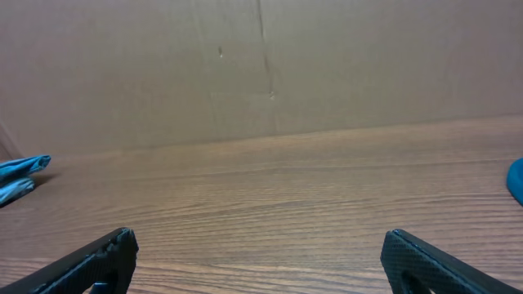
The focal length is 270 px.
**Question:** Along the approach axis only, how far from the fingertips to the navy fabric at pixel <515, 176>?
**Answer:** 23.1 cm

**Question:** sideways offset the navy fabric at pixel <515, 176> vs gripper
**Answer:** 33.8 cm right

